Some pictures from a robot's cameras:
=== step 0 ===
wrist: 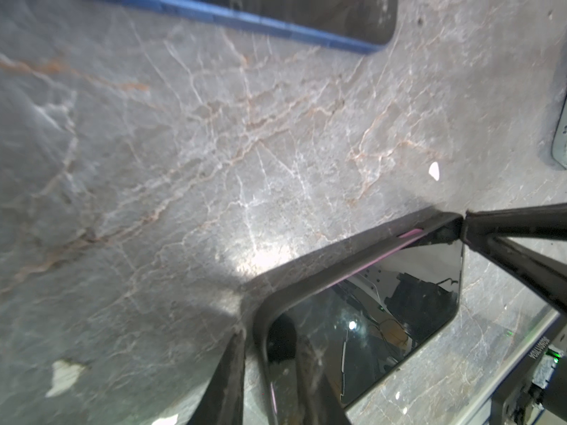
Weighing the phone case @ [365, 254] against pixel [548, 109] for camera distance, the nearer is the phone case @ [365, 254].
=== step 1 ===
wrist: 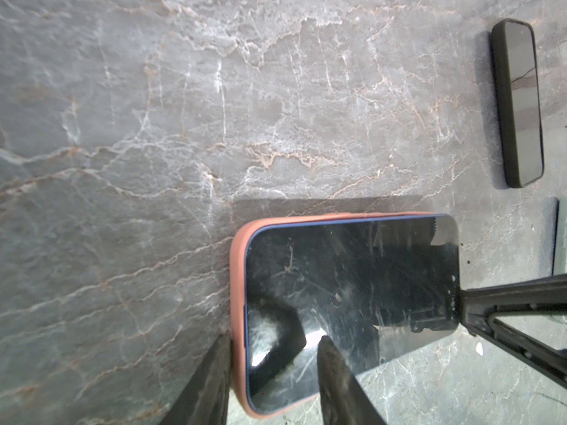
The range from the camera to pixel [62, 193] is 0.072 metres.
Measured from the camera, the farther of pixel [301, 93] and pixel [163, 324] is pixel [301, 93].
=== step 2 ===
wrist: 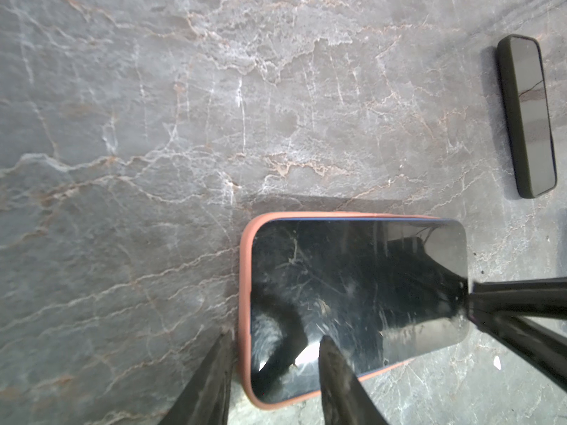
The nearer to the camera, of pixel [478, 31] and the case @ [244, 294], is the case @ [244, 294].
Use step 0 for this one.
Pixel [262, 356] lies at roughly 0.096 metres from the camera.
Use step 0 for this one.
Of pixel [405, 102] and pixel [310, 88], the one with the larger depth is pixel [405, 102].
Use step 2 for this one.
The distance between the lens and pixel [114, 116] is 0.083 metres.
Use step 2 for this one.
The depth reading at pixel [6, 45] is 0.070 metres.
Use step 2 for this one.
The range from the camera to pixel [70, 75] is 0.077 metres.
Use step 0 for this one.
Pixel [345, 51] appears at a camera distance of 0.101 metres.
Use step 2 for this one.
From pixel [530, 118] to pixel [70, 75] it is 0.363 metres.
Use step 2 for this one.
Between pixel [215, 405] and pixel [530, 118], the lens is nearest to pixel [215, 405].
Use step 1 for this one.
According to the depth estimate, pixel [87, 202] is 0.075 metres from the camera.
